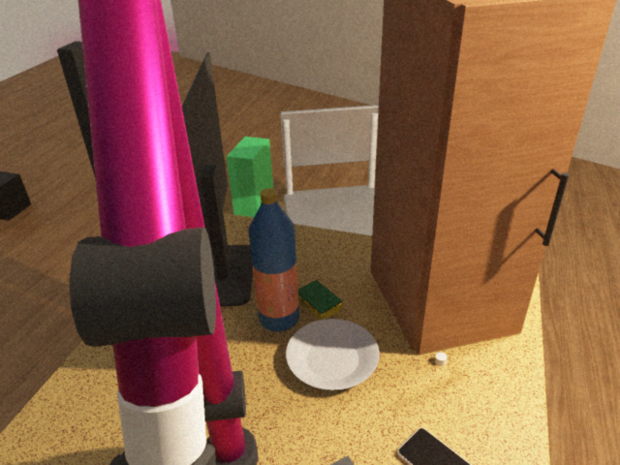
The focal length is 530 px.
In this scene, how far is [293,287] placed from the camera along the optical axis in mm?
1056

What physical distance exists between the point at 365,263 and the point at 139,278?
3.311 ft

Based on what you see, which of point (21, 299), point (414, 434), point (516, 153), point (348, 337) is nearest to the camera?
point (516, 153)

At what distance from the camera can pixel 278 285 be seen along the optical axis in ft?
3.38

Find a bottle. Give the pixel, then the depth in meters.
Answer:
[274,264], 1.000 meters

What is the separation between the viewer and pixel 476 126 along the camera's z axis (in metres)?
0.77

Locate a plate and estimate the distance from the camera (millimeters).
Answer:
(332,354), 1043 millimeters

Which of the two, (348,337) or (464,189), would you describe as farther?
(348,337)

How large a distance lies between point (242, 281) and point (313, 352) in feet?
0.88

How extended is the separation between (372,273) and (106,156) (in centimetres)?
96.8

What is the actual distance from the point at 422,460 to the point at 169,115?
72.3 cm

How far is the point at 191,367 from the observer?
33.7cm

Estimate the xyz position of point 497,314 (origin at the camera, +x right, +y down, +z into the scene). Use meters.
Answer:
(0.363, 0.159, 1.024)

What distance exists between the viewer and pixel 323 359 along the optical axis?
1.03 m

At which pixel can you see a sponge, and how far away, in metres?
(319, 299), 1.139 metres

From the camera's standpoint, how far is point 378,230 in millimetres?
1142

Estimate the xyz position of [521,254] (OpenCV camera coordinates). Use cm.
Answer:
(37.9, 3.9, 94.6)

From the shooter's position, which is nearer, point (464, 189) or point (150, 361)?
point (150, 361)

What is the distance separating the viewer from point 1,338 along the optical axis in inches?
93.05

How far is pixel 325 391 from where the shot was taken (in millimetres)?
974
